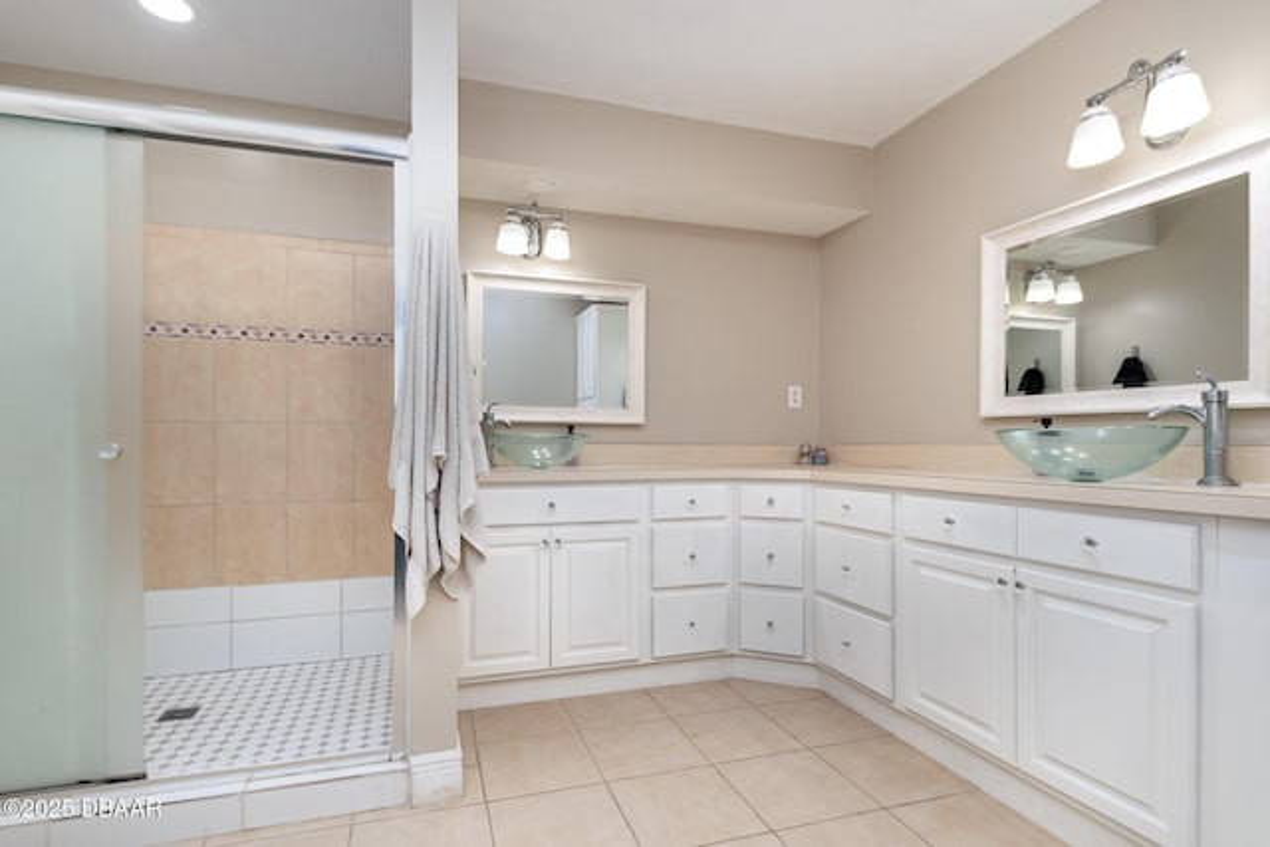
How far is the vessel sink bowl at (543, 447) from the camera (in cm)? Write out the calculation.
Edge pixels: (491, 443), (583, 447)
Physical span ≈ 37.1 cm
Apparent span = sqrt((583 - 491)^2 + (447 - 443)^2) = 92 px
Focal length ≈ 610 px
Distance = focal length * physical span / apparent span = 610 * 37.1 / 92 = 246.0 cm
